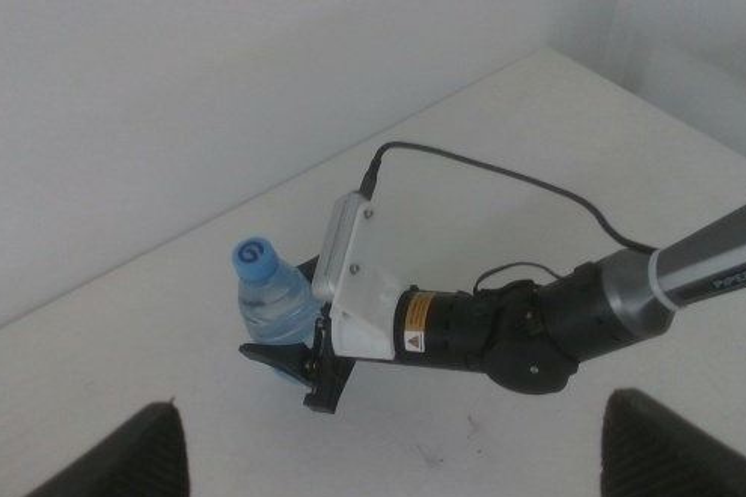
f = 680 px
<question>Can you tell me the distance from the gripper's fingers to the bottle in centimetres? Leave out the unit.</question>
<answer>39</answer>
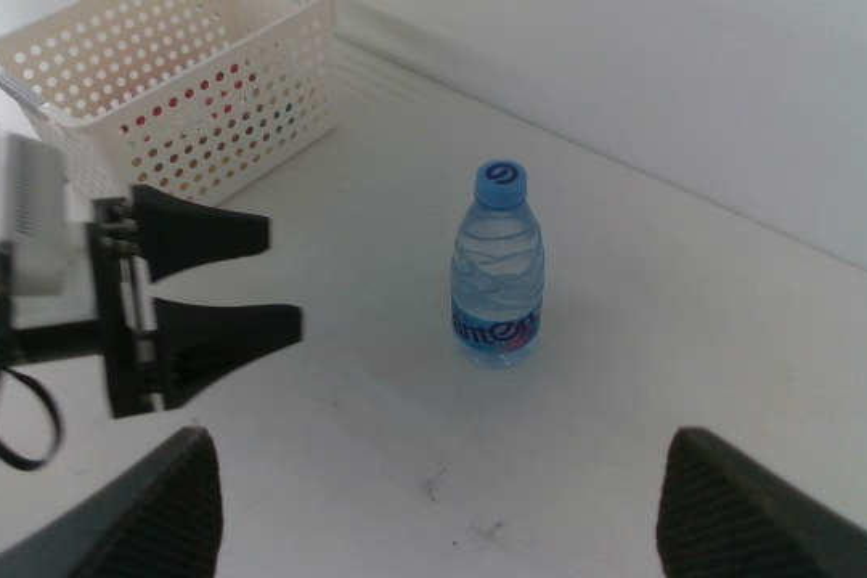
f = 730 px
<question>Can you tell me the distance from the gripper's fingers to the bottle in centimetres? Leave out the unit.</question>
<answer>34</answer>
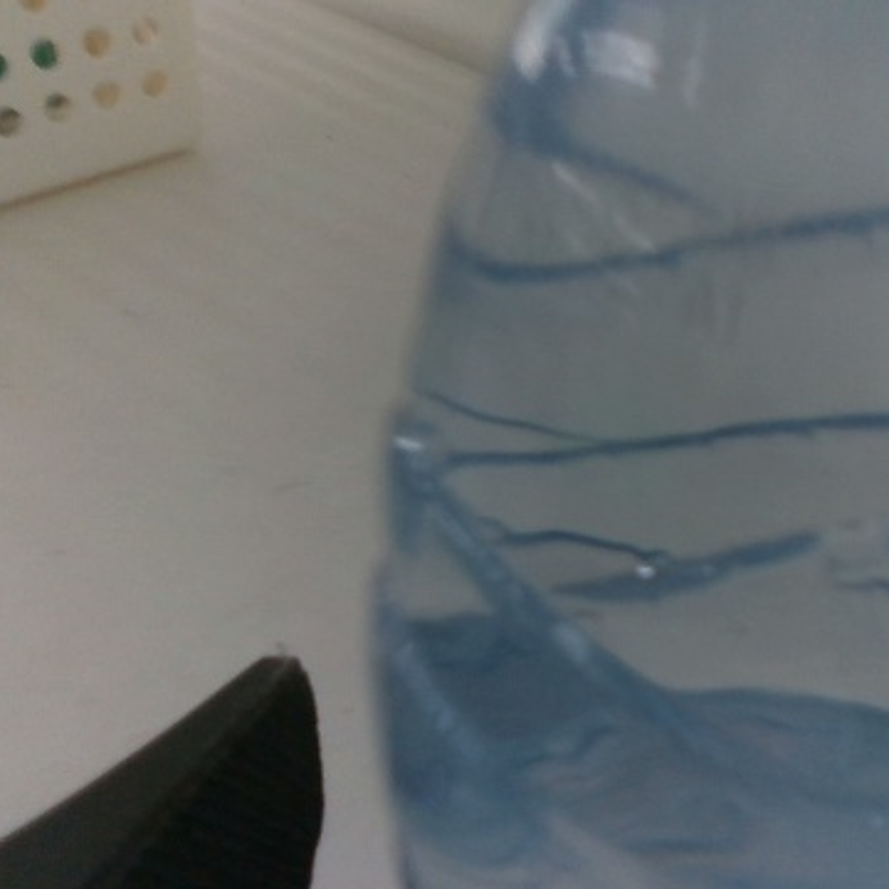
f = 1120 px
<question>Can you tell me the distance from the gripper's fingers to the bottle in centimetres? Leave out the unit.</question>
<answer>11</answer>
